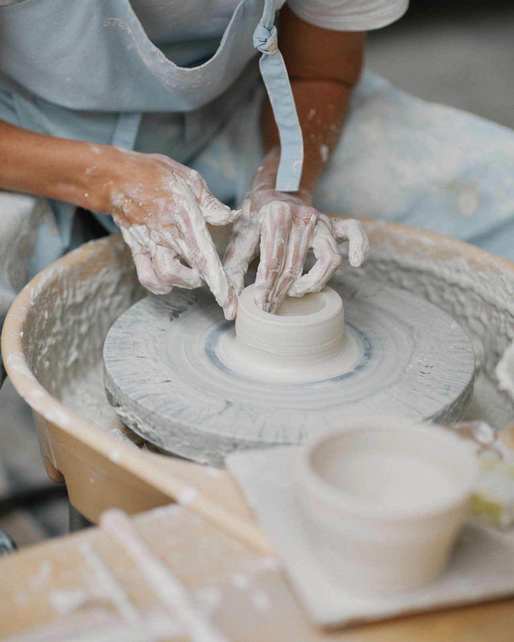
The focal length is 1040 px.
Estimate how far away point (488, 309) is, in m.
1.00
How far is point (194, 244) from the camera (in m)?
0.86
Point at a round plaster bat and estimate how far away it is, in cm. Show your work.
Position in the image: (281, 368)
Opposite edges: (106, 378), (474, 355)
Apparent size = sqrt((474 - 106)**2 + (378 - 355)**2) = 369 px
Real size ~ 30.0 cm
Depth = focal length * real size / apparent size = 1040 * 30.0 / 369 = 84.6 cm
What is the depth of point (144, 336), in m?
0.90
